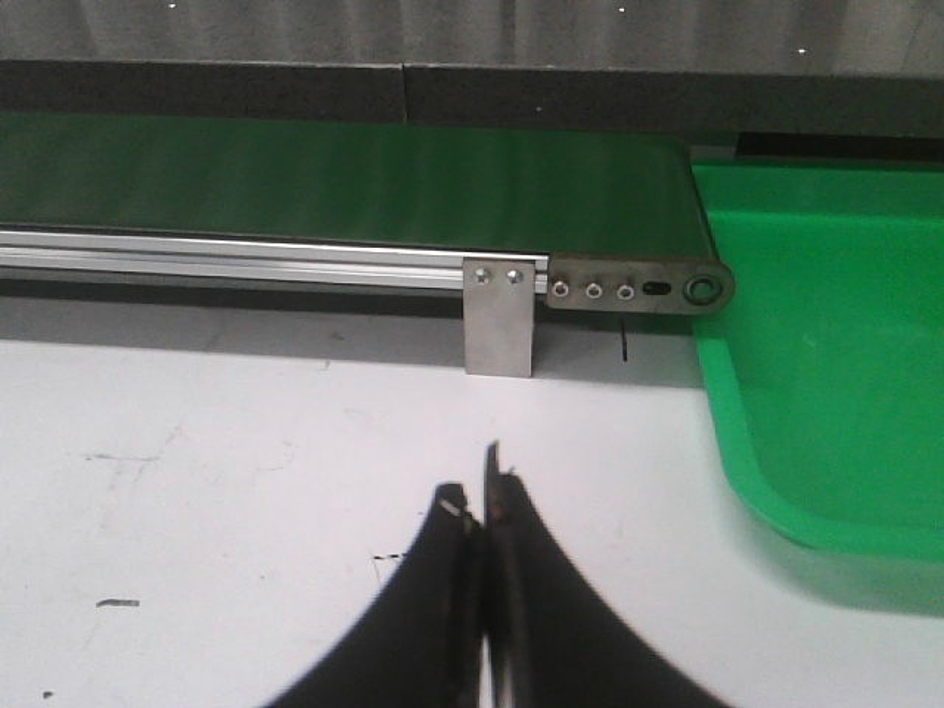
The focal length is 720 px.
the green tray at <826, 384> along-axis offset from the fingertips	231 millimeters
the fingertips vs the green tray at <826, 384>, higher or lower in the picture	Lower
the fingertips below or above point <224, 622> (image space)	Above
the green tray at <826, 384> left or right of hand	Right
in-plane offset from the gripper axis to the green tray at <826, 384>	Right by 171 millimeters, down by 77 millimeters
